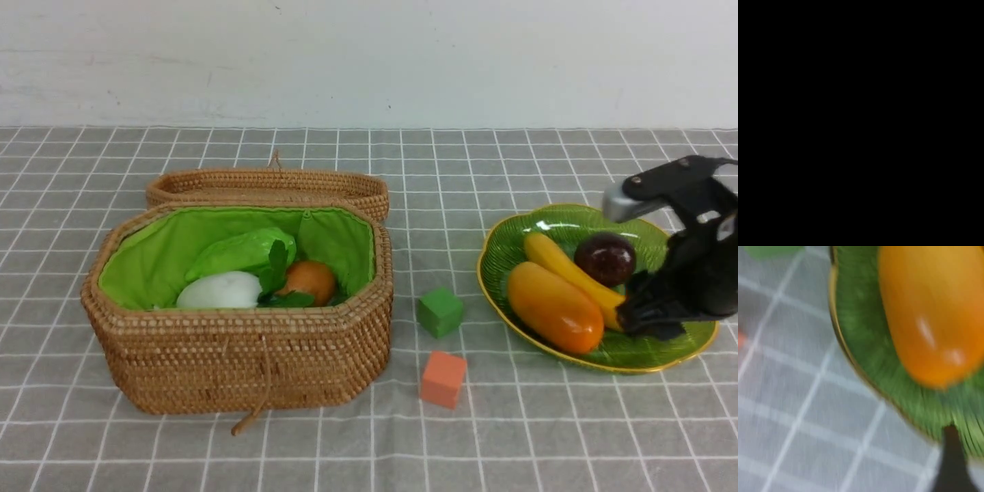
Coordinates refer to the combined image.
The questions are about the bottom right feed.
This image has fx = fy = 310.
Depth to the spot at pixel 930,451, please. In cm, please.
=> Measured from the camera, the spot at pixel 930,451 is 21.5 cm away.
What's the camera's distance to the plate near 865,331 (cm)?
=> The camera sees the plate near 865,331 at a depth of 19.5 cm.
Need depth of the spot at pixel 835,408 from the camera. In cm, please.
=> The spot at pixel 835,408 is at a depth of 22.1 cm.
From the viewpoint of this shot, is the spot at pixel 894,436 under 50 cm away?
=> yes
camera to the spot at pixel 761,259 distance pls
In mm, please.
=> The distance from the camera to the spot at pixel 761,259 is 228 mm.
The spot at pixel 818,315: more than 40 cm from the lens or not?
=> no
